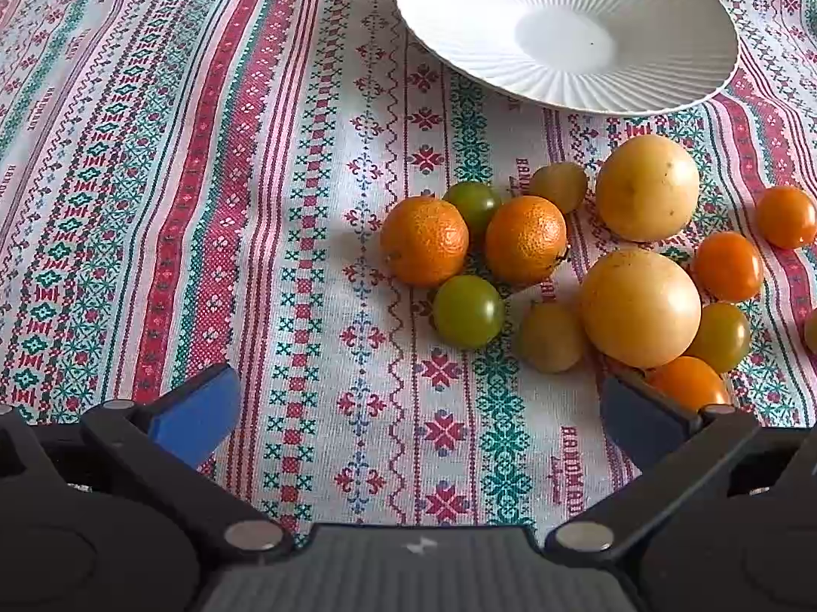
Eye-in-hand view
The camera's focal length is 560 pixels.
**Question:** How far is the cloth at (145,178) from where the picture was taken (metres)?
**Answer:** approx. 0.276 metres

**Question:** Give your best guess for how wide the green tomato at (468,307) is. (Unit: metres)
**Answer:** approx. 0.028 metres

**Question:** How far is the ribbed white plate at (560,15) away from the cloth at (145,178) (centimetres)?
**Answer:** approx. 27.7 centimetres

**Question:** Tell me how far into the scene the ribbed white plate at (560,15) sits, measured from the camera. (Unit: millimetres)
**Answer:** approx. 345 millimetres

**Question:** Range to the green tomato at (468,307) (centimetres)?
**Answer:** approx. 21.7 centimetres

